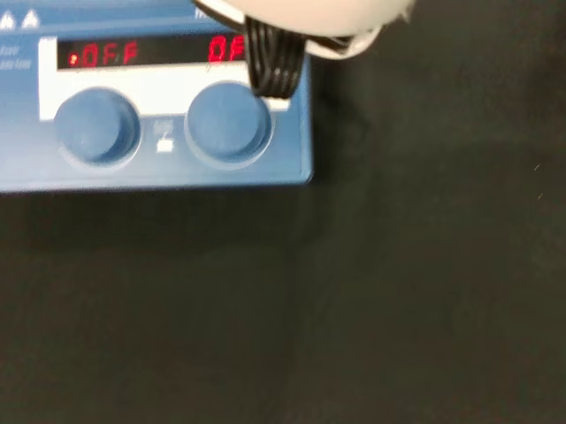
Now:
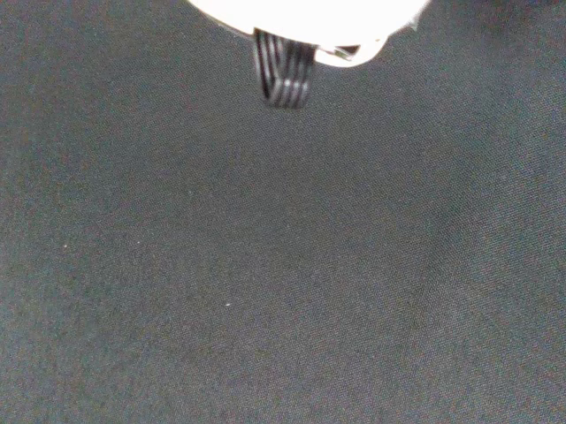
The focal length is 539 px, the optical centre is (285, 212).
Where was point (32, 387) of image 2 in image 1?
out of view
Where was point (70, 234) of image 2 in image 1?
out of view
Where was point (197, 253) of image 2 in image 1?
out of view
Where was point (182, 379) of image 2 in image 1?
out of view
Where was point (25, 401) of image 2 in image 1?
out of view
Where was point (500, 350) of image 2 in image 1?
out of view
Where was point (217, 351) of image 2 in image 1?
out of view
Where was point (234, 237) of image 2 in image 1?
out of view
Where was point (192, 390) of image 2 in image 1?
out of view
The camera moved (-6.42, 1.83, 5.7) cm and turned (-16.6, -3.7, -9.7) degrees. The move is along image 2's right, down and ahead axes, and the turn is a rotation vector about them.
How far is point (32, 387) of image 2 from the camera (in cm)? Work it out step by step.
In image 1: out of view, so can't triangulate
Estimated depth ≈ 21.8 cm
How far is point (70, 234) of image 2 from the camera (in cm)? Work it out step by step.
In image 1: out of view, so can't triangulate
Estimated depth ≈ 22.2 cm
